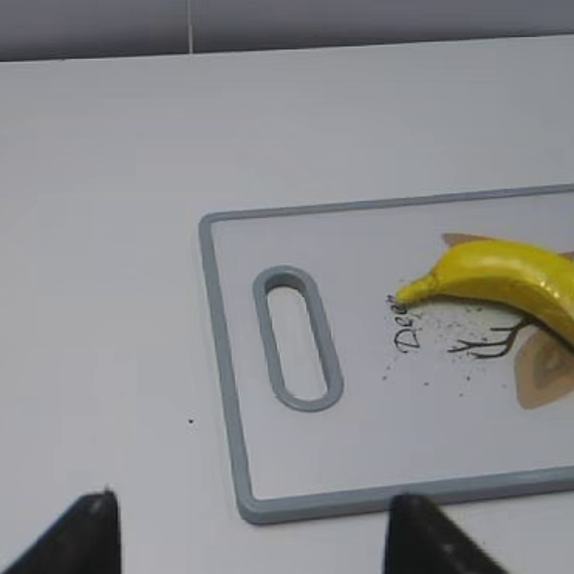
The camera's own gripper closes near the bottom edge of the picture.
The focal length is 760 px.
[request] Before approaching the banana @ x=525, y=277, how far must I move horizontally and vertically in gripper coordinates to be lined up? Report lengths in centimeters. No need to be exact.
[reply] The in-plane displacement from the gripper axis to the banana @ x=525, y=277 amounts to 16cm to the right and 4cm down.
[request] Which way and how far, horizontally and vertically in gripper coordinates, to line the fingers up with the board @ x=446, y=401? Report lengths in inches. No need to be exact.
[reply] In the gripper's frame, pointing the fingers straight at the board @ x=446, y=401 calls for a shift of 4in to the right and 4in down.
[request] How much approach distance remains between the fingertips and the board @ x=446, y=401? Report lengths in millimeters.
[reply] The approach-axis offset between the TCP and the board @ x=446, y=401 is 273mm.
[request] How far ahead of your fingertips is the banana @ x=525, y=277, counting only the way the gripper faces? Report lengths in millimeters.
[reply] In the pointing direction, the distance still to close between the jaws and the banana @ x=525, y=277 is 315mm.
